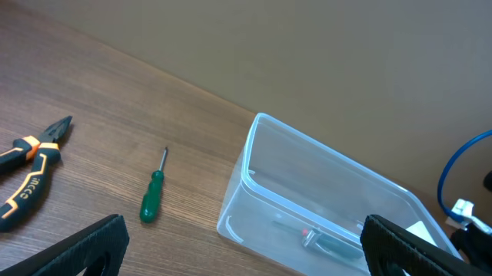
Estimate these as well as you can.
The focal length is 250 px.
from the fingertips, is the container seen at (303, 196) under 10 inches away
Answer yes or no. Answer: no
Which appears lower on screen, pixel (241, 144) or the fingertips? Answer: the fingertips
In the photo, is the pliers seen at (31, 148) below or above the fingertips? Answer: above
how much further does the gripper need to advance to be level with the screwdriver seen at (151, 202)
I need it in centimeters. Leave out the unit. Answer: 14.1
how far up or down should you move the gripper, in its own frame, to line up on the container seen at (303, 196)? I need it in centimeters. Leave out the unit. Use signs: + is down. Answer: 21.2
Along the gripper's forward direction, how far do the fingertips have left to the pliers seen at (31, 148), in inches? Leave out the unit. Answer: 6.0
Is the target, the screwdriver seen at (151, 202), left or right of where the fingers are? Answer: left
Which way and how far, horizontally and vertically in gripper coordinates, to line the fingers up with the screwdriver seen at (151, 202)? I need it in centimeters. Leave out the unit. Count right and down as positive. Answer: -10.4, 10.9
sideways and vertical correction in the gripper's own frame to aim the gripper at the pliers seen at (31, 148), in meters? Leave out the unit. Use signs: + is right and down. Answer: -0.221, 0.048
